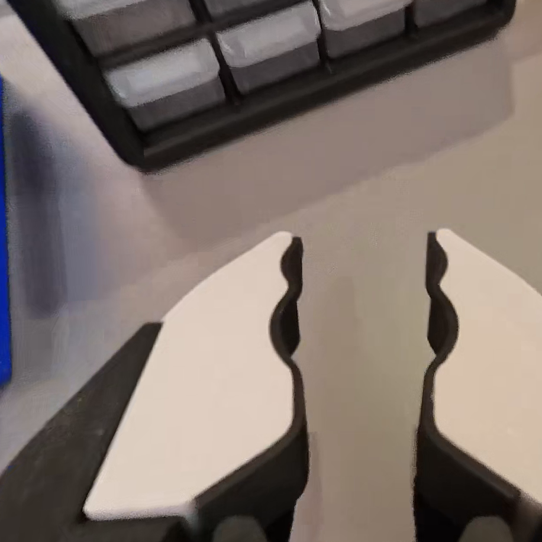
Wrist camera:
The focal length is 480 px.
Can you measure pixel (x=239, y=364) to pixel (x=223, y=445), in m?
My estimate is 0.016 metres.
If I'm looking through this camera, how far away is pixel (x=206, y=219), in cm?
It's about 27.3 centimetres away.
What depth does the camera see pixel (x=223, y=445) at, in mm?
Its depth is about 72 millimetres.
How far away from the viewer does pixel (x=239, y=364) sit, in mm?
About 86 millimetres.
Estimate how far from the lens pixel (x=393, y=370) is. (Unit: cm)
Approximately 19.9 centimetres.
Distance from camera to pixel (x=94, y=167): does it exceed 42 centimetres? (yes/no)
No.
